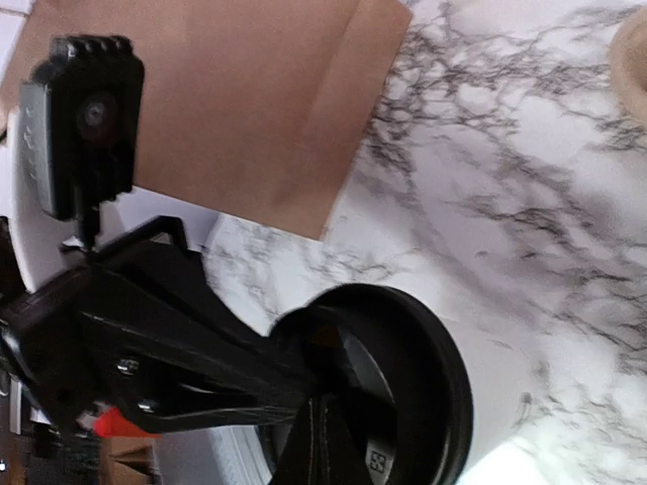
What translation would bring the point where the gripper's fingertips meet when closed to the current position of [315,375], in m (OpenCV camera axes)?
(-0.001, -0.009, 0.010)

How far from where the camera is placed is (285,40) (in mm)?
253

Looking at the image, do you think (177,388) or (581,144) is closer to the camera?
(177,388)

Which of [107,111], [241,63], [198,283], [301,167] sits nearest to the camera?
[107,111]

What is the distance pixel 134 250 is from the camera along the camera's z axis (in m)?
0.114

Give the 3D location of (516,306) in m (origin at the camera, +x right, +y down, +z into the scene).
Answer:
(0.109, 0.036, 0.166)

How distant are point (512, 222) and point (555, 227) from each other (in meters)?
0.028

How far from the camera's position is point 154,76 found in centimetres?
21.7

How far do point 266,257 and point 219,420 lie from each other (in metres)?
0.315

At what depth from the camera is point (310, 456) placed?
0.066 m

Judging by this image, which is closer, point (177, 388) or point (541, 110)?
point (177, 388)

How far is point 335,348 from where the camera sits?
0.102 meters

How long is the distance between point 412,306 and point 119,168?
100mm

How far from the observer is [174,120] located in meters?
0.237

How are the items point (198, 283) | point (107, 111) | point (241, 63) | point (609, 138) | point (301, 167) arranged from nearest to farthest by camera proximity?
point (107, 111) < point (198, 283) < point (609, 138) < point (241, 63) < point (301, 167)

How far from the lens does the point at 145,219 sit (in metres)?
0.571

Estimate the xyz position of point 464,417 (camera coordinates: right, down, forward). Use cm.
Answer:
(3.9, 4.7, 7.8)

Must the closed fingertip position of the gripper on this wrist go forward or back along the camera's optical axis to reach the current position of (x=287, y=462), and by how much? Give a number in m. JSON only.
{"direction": "back", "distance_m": 0.030}

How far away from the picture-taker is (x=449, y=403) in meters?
0.078

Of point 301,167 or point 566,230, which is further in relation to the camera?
point 301,167

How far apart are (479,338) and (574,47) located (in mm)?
196

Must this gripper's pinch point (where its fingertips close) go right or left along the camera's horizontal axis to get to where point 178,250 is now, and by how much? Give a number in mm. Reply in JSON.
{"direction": "left", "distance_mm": 51}

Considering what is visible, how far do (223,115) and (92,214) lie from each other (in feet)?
0.564

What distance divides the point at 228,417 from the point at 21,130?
0.365 feet

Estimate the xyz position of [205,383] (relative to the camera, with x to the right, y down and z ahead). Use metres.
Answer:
(-0.041, 0.053, 0.118)

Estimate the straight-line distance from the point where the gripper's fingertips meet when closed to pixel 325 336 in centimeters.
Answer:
2.5

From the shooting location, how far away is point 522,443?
5.37 inches
